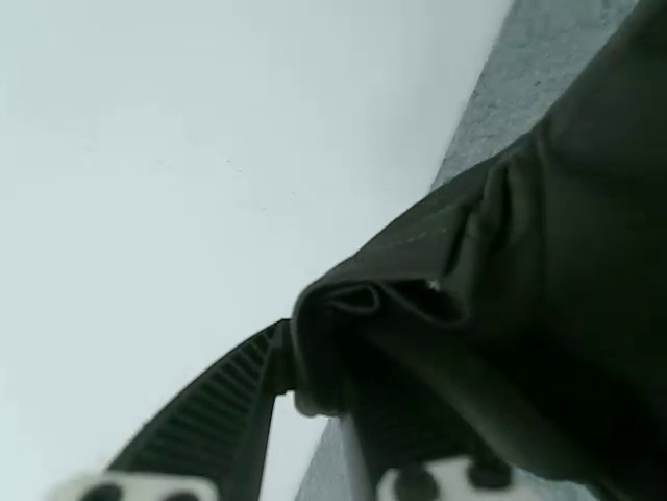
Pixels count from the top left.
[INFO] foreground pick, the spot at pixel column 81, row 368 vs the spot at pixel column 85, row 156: the spot at pixel column 85, row 156
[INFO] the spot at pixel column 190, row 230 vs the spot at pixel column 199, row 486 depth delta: 33.5 cm
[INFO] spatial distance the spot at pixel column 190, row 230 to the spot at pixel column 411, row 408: 34.5 cm
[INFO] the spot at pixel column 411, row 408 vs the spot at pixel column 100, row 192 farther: the spot at pixel column 100, row 192
